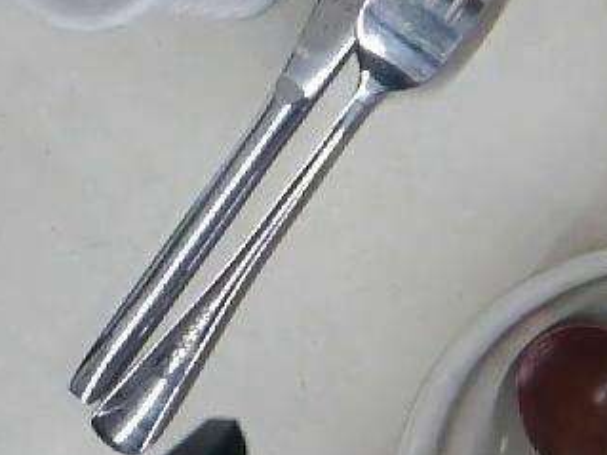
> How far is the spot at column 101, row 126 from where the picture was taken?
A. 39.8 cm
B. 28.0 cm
B
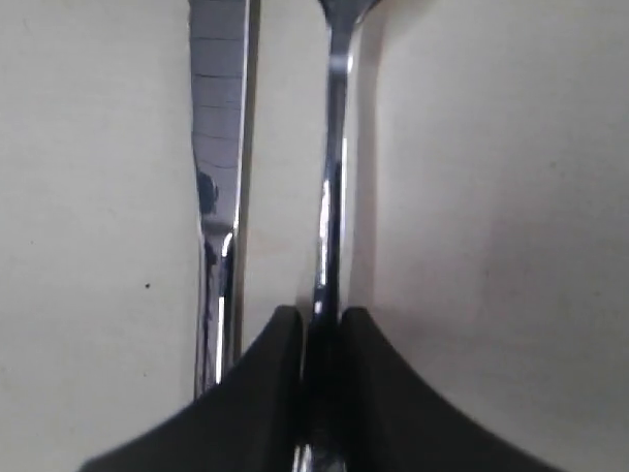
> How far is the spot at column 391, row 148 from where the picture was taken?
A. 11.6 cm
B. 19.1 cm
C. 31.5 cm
A
